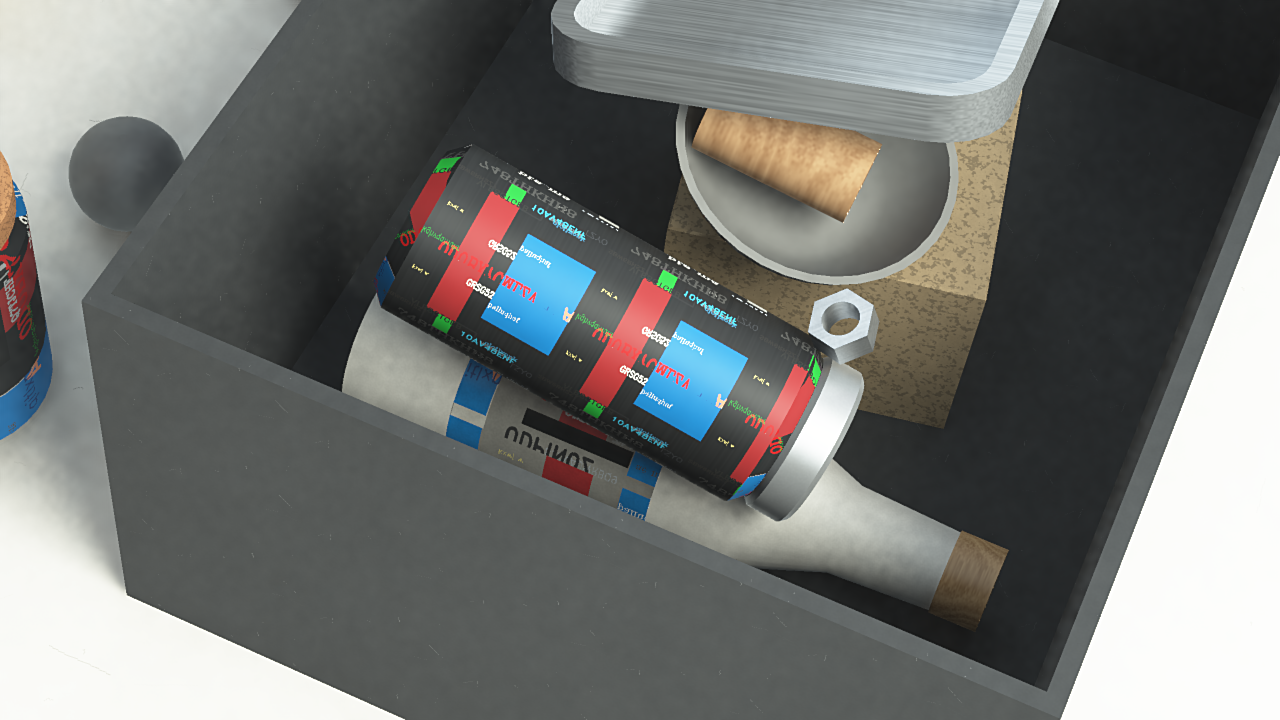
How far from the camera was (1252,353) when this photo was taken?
0.98 metres

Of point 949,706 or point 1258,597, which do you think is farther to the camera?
point 1258,597

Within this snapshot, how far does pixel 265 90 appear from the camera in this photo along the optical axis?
2.608ft

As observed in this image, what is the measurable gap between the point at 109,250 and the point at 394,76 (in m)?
0.14

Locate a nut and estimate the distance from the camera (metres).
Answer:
(836, 312), 0.816 metres

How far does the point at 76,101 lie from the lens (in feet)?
3.28

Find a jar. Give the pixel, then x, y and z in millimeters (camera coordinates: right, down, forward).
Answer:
(618, 333), at (-7, -8, 797)

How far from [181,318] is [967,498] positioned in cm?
29.5

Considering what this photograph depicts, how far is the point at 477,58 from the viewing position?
1002 millimetres

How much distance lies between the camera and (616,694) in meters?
0.78

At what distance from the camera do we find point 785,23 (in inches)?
34.29

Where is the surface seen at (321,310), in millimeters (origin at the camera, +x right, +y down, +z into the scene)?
(-116, -18, 939)

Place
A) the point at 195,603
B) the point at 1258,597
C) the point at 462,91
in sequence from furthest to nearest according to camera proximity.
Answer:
the point at 462,91
the point at 1258,597
the point at 195,603

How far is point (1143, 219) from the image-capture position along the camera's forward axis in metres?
1.01

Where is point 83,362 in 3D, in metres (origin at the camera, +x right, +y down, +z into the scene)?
(-0.201, 0.001, 0.930)

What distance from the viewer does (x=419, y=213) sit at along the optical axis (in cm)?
79.5

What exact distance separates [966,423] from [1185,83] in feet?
0.65

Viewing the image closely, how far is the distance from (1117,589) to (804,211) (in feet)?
0.58

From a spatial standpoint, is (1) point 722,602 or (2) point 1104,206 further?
(2) point 1104,206
